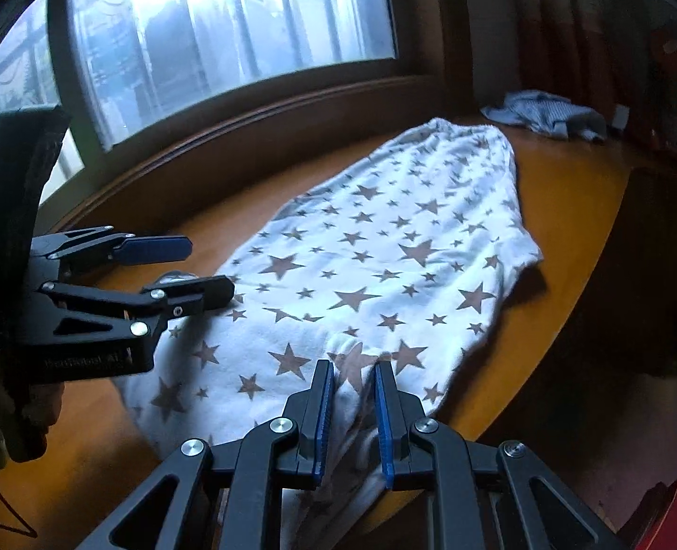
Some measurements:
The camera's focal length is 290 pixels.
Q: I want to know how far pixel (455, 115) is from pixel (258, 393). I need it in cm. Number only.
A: 64.6
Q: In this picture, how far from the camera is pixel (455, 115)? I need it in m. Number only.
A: 0.530
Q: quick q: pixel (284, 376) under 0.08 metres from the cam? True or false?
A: false
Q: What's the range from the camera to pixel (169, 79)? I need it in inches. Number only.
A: 13.7
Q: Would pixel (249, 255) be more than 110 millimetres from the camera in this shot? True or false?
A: true
